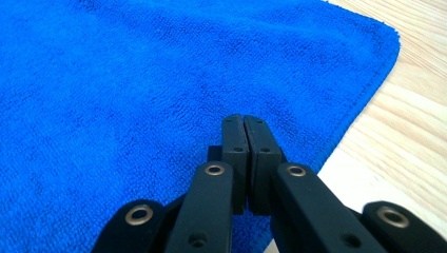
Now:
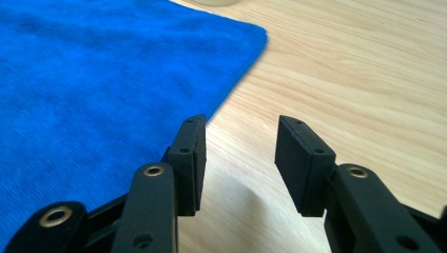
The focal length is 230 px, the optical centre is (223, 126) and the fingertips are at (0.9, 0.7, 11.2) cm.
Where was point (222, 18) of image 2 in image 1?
[333, 7]
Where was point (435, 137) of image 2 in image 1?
out of view
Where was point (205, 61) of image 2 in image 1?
[309, 76]
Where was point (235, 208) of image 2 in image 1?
out of view
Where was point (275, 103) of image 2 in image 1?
[391, 146]
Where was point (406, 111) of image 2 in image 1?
out of view
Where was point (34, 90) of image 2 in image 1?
[93, 99]
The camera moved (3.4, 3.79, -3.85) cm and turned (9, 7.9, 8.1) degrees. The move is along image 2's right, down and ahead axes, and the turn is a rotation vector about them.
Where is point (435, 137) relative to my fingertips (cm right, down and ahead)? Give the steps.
Match in image 1: out of view, so can't triangulate
Depth by eye: about 17.4 cm
Right of the camera: about 16.3 cm
Down from the camera: about 0.9 cm
Offset = (right, down, depth) - fingertips = (16.3, 0.9, 17.4) - (0.9, 0.7, 11.2) = (15.4, 0.2, 6.2) cm
Between the fingers? no
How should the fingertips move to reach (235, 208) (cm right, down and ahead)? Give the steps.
Match in image 1: out of view, so can't triangulate
Depth by eye: about 13.8 cm
Right of the camera = (x - centre x) * depth / focal length = (235 - 223) * 13.8 / 230 = 0.7 cm
Down from the camera = (y - centre y) * depth / focal length = (208 - 126) * 13.8 / 230 = 4.9 cm
Offset = (right, down, depth) - fingertips = (0.7, 4.9, 13.8) - (0.9, 0.7, 11.2) = (-0.2, 4.2, 2.6) cm
Between the fingers? no
